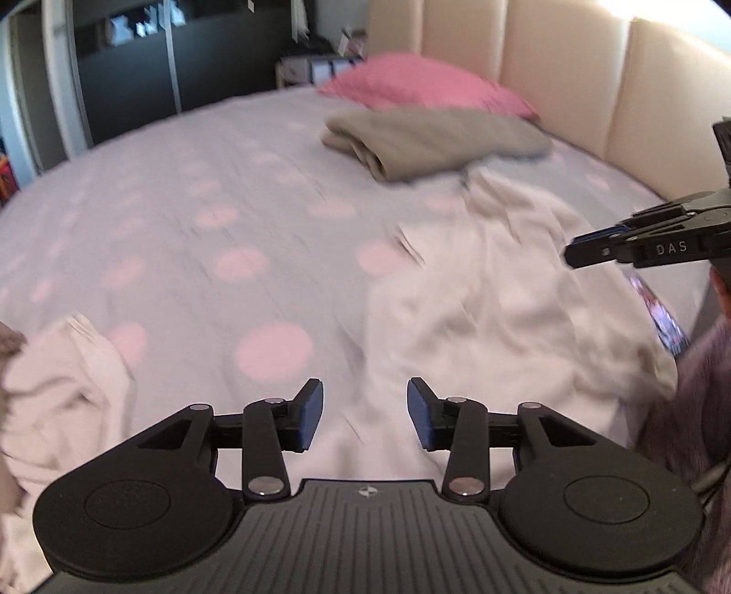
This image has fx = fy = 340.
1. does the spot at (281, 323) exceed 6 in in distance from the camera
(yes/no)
yes
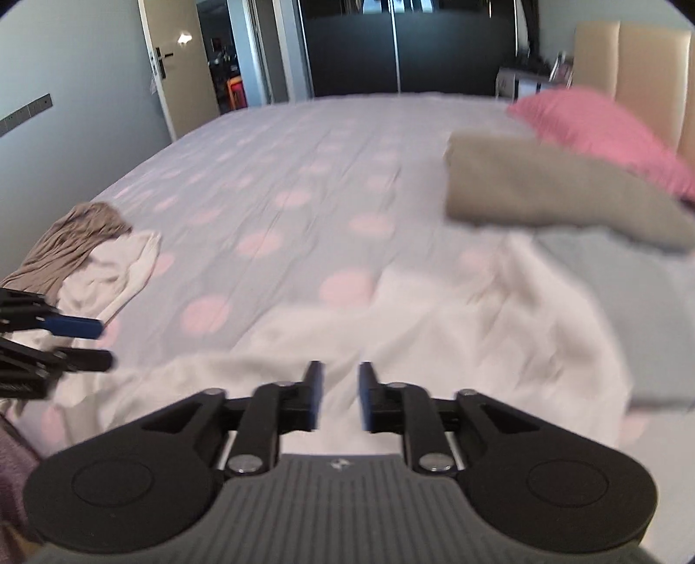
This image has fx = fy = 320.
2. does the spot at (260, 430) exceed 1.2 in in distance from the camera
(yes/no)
yes
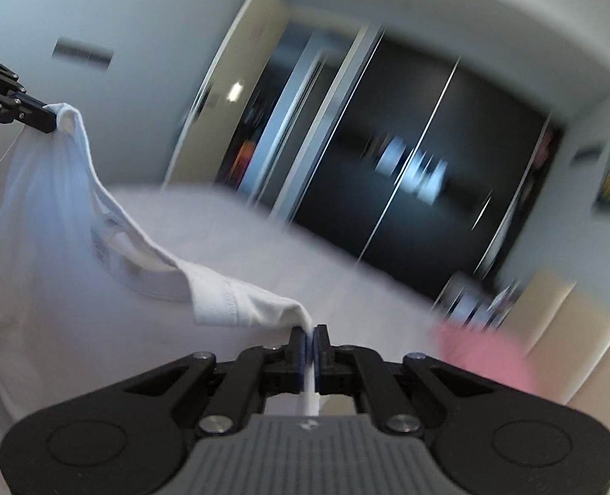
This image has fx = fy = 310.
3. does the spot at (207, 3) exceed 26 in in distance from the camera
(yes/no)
yes
